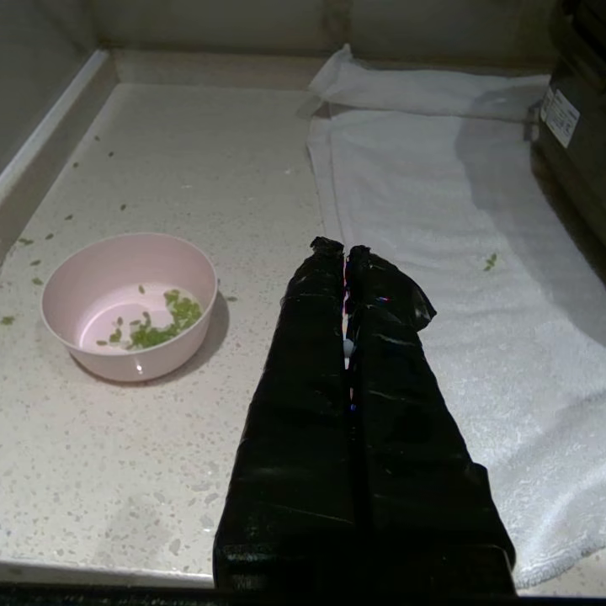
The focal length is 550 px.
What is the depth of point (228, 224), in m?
0.502
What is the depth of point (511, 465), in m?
0.334
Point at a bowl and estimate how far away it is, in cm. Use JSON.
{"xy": [108, 289], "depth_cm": 42.2}
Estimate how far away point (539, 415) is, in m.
0.359
